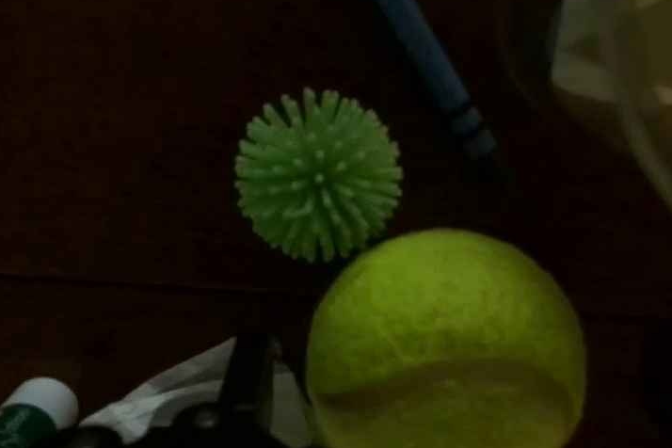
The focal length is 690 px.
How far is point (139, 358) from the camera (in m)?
0.19
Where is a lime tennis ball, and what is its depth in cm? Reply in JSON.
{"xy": [451, 315], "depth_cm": 13.7}
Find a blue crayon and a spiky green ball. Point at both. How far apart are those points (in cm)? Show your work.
Blue crayon: pixel (416, 44), depth: about 17.0 cm
Spiky green ball: pixel (319, 176), depth: about 15.8 cm
Difference in the image plane: about 4.1 cm
Depth difference = 17.0 - 15.8 = 1.2 cm
Distance = sqrt(difference in the image plane^2 + depth difference^2) = sqrt(4.1^2 + 1.2^2) = 4.3 cm
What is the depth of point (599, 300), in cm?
19.7
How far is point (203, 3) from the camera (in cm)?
17.1
